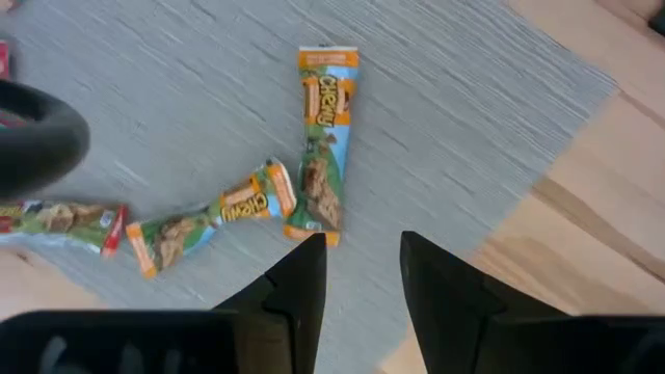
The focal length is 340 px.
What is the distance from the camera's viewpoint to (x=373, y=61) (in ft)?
0.776

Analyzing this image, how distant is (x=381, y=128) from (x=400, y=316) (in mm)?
145

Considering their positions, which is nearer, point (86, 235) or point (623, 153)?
point (623, 153)

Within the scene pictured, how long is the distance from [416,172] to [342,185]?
5.5 cm

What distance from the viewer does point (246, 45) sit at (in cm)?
24.2

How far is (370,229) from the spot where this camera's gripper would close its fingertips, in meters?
0.145

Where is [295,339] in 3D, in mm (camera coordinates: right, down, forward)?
(-7, 28, 63)

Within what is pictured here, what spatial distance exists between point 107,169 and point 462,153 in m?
0.274

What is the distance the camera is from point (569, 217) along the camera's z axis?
0.785ft

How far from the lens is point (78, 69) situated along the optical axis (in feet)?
0.840

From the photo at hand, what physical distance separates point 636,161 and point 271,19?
0.274 metres

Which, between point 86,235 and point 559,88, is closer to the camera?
point 559,88

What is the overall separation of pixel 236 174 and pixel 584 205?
0.836 feet

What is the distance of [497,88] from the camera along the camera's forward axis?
232mm

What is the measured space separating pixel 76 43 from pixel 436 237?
12.19 inches

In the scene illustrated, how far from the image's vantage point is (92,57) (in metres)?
0.254

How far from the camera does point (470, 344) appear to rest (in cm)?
6.3

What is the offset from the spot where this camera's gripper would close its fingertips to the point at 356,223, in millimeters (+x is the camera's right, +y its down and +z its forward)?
(6, 6, 144)

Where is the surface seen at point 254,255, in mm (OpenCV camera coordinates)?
(-64, 51, 265)

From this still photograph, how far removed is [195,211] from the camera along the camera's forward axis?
0.256 meters

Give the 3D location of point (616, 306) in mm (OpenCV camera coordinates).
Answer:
(207, 86, 245)

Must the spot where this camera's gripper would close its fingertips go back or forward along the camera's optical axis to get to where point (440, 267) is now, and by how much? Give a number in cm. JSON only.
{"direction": "back", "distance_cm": 3.1}

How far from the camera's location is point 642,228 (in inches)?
9.29

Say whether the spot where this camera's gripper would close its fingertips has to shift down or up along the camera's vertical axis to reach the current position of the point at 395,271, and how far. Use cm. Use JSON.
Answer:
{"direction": "down", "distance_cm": 4.3}
